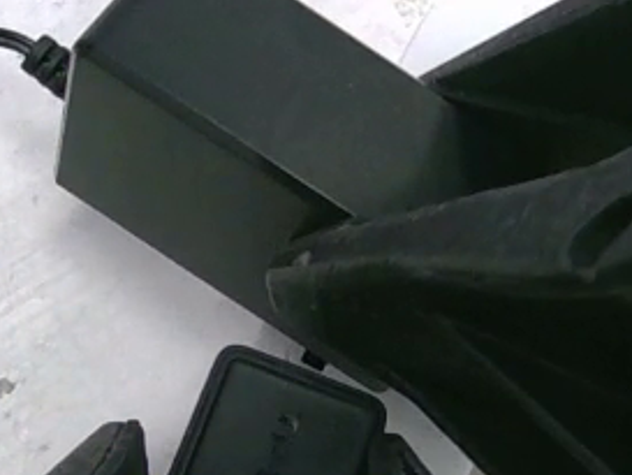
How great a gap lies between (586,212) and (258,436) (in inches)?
2.40

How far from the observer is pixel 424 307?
0.13 meters

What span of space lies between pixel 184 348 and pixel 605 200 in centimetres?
13.9

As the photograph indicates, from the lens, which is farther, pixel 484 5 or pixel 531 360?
pixel 484 5

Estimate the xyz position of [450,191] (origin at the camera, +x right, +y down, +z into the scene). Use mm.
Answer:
(20, -7, 154)

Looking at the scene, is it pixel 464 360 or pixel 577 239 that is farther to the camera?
pixel 464 360

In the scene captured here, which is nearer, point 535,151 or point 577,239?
point 577,239

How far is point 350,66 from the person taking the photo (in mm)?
158

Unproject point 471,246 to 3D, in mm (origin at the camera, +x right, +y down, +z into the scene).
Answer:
(17, 1, 110)

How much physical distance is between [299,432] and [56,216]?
9.8 centimetres

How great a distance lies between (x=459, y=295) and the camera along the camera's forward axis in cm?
11.6

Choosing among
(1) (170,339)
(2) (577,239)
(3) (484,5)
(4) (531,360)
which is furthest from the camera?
(3) (484,5)

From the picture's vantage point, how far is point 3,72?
21.8cm

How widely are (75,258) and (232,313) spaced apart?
1.43 inches

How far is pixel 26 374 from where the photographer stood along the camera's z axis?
0.665 feet

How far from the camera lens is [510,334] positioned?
0.390ft

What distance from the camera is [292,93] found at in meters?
0.15

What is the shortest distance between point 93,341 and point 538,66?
0.11m

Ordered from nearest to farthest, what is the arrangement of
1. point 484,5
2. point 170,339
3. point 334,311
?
point 334,311 < point 170,339 < point 484,5

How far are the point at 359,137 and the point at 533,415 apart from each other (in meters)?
0.05

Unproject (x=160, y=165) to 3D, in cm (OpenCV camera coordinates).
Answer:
(-2.5, -1.1, 16.0)

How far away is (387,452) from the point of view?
5.01 inches

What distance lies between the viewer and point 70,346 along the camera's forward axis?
0.21 metres
